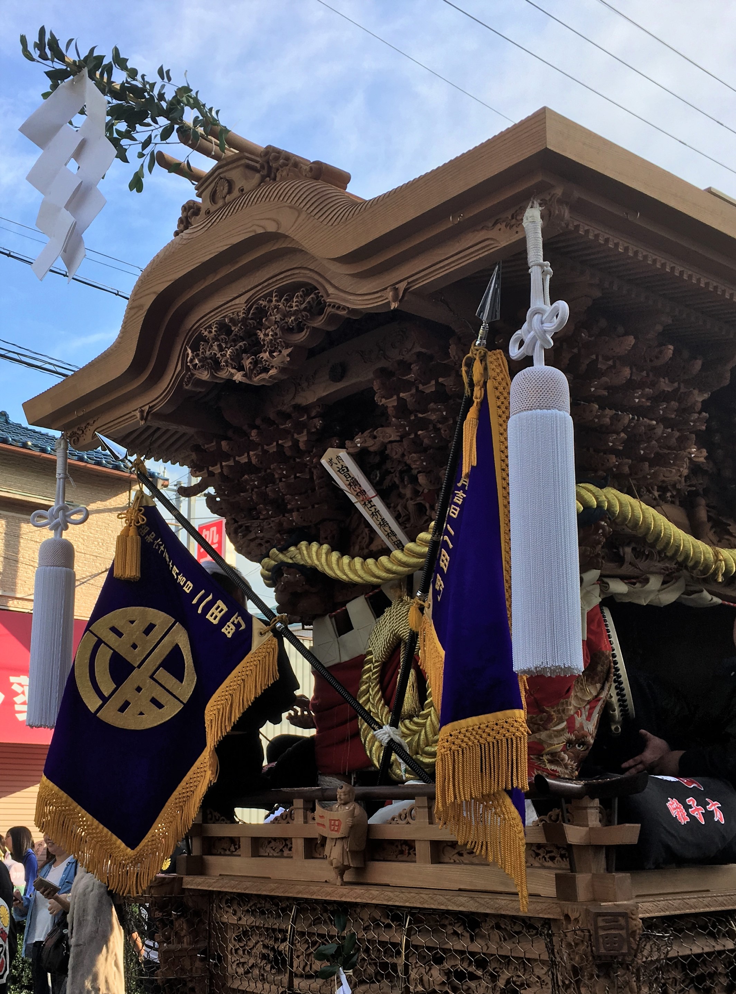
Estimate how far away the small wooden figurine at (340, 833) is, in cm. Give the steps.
Endpoints: (316, 801), (343, 884)
True size ≈ 29.3 cm
Apparent size = √((343 − 316)² + (884 − 801)²) = 87 px
Focal length ≈ 970 px
Distance = focal length × true size ÷ apparent size = 970 × 29.3 ÷ 87 = 326.7 cm
